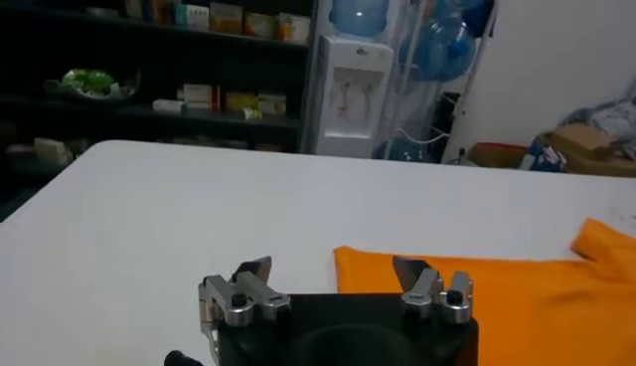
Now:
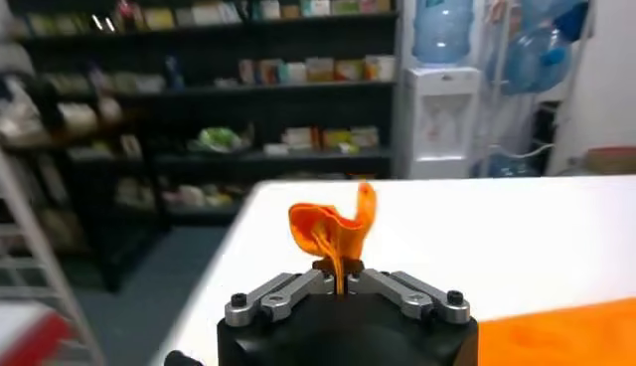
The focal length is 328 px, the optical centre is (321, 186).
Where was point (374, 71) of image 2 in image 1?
[287, 31]
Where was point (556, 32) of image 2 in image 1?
[464, 24]
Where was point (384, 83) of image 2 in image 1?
[296, 46]
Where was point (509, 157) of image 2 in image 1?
[411, 142]
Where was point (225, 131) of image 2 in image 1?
[99, 74]
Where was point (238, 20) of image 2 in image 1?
out of view
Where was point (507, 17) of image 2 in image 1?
[423, 0]
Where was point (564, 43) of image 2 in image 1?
[469, 37]
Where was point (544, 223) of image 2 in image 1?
[437, 216]
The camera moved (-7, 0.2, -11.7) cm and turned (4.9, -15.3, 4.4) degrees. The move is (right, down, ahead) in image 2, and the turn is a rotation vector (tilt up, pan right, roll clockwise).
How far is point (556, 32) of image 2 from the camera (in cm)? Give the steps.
Same point in image 1: (464, 24)
Lens distortion: small
Without the rotation = (464, 24) rotated by (-4.9, 15.3, -4.4) degrees = (561, 19)
Disparity in y = 19 - 32 = -13 px
Pixels from centre = 19 - 186 = -167 px
Depth = (focal length * move down - pixels from centre * move ahead) / disparity = (328 * 0.2 - (-167) * (-11.7)) / (-13) = (65.6 - 1953.9) / (-13) = -1888.3 / (-13) = 145.3 cm
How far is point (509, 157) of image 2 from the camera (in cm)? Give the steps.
Same point in image 1: (411, 142)
Lens distortion: small
Without the rotation = (411, 142) rotated by (-4.9, 15.3, -4.4) degrees = (511, 156)
Disparity in x = 511 - 509 = 2 px, too small to triangulate
Estimated depth: about 177.8 cm
